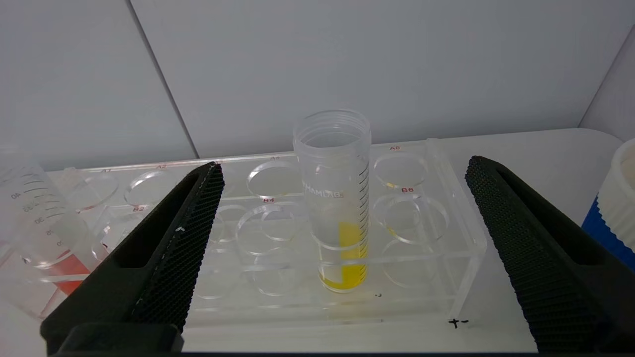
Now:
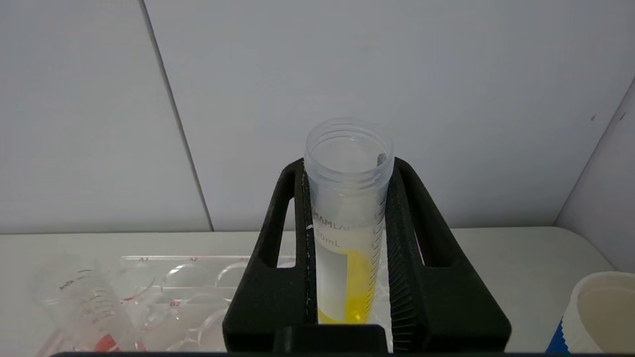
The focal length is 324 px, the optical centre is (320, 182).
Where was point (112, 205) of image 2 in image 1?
[80, 128]
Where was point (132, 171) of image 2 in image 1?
[92, 83]
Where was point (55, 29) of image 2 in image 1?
out of view
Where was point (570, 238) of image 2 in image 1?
[596, 137]
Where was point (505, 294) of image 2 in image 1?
hidden
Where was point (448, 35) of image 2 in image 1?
out of view
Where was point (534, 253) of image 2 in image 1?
[554, 154]
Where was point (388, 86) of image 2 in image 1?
out of view
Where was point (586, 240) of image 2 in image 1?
[615, 137]
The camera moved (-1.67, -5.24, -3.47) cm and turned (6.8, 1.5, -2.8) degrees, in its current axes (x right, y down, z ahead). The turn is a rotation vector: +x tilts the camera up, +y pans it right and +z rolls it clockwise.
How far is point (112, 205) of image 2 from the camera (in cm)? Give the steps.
In image 1: (80, 128)
Lens distortion: small
With the camera's turn undone = (80, 128) rotated by (-6.8, -1.5, 2.8) degrees = (72, 154)
Shift in y = 154 - 205 = -51 px
Pixels from centre = 154 - 182 = -28 px
Depth = (focal length * move down - pixels from centre * move ahead) / shift = (324 * (-5.24) - (-28) * (-3.47)) / (-51) = (-1697.76 - 97.16) / (-51) = -1794.92 / (-51) = 35.2 cm
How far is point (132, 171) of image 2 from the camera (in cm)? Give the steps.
In image 1: (92, 83)
Lens distortion: small
With the camera's turn undone = (92, 83) rotated by (-6.8, -1.5, 2.8) degrees = (91, 111)
Shift in y = 111 - 171 = -60 px
Pixels from centre = 111 - 182 = -71 px
Depth = (focal length * move down - pixels from centre * move ahead) / shift = (324 * (-5.24) - (-71) * (-3.47)) / (-60) = (-1697.76 - 246.37) / (-60) = -1944.13 / (-60) = 32.4 cm
